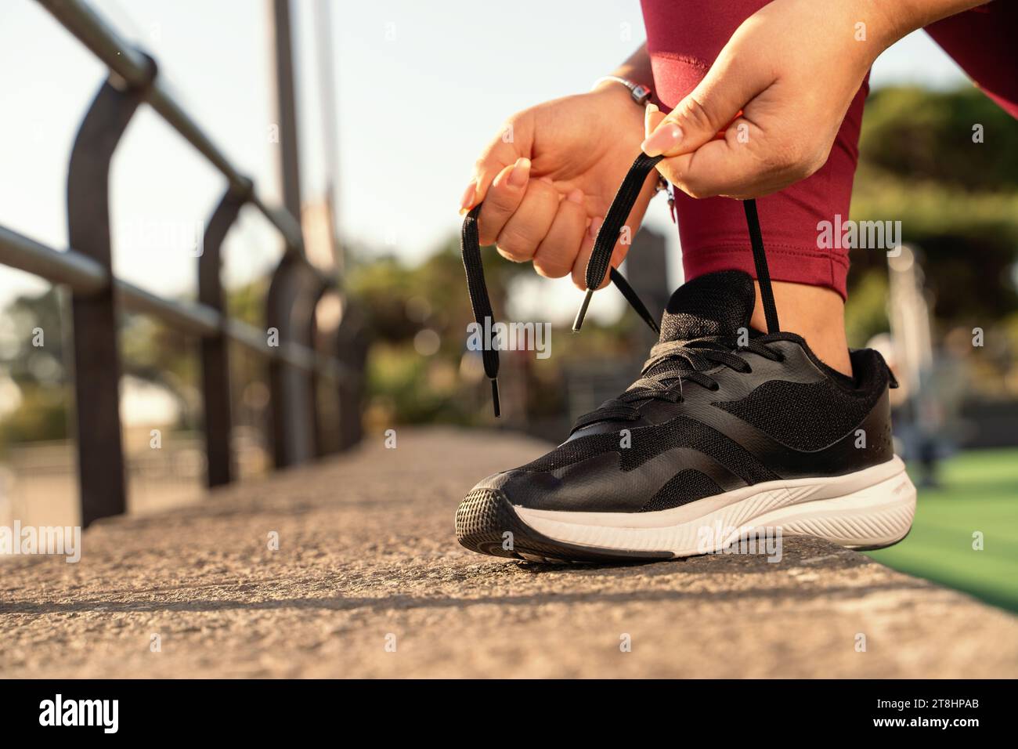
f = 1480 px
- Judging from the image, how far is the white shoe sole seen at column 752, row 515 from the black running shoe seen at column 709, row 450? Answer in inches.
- 1.8 inches
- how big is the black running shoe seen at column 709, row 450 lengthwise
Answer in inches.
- 10.0 inches
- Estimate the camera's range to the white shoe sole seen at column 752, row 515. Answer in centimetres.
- 84.7 centimetres
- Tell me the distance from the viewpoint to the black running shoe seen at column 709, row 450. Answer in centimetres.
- 83.9 centimetres
